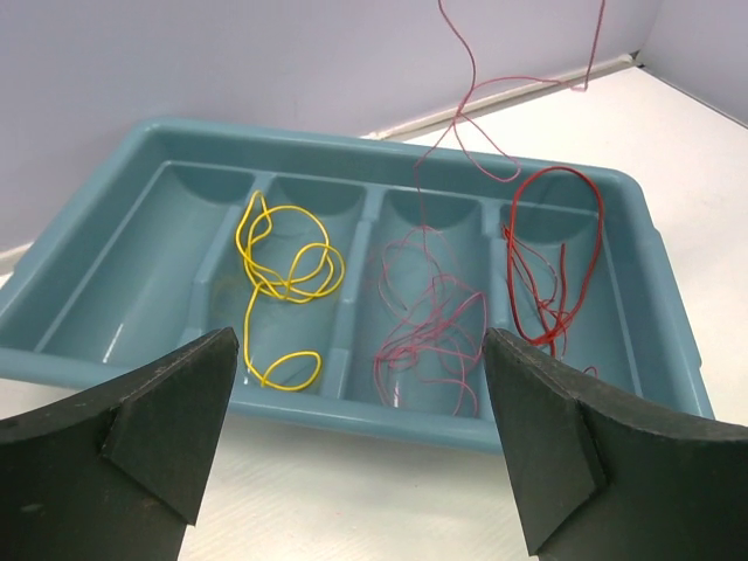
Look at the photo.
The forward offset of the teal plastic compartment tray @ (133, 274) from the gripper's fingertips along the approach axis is 8.0 inches.
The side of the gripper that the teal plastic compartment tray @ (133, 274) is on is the left.
